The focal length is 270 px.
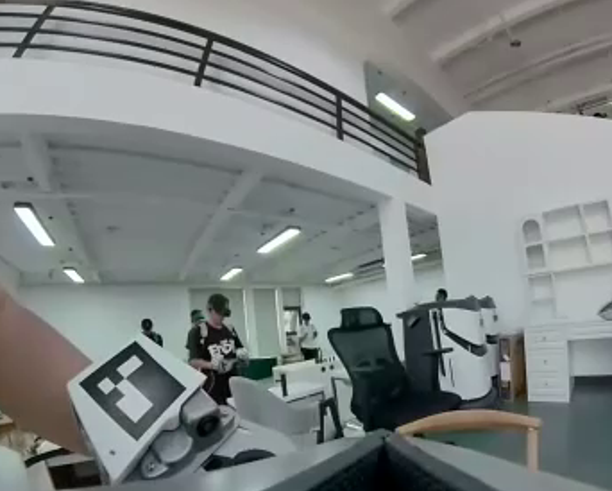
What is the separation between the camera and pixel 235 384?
1.177 metres

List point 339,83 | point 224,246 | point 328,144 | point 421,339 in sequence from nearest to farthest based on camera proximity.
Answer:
point 421,339 → point 328,144 → point 339,83 → point 224,246

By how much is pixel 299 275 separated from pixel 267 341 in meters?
1.908

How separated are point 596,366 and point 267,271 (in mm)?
6035

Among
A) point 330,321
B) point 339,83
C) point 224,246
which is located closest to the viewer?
point 339,83

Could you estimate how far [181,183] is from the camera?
120.61 inches

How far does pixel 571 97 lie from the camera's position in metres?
4.457

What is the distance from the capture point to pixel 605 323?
125.5 centimetres

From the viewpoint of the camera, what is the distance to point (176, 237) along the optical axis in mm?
4353

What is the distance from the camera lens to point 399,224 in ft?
9.820

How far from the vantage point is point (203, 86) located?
2421 millimetres

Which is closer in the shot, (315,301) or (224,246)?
(224,246)

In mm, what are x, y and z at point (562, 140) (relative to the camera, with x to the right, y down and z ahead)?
(2665, -1348, 2117)

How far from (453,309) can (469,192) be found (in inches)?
74.25

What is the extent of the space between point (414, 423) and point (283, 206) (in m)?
3.415

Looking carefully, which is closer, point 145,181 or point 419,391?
point 419,391

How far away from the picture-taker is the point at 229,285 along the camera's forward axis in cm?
679.0

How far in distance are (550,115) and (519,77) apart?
379.7cm

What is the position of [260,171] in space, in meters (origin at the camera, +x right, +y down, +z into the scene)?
(-0.426, -0.679, 2.595)

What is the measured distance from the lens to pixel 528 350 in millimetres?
1738

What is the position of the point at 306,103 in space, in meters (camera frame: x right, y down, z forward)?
(-0.045, -1.525, 2.911)

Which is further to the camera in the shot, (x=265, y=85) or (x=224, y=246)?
(x=224, y=246)

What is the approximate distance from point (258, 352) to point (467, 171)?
5947 mm
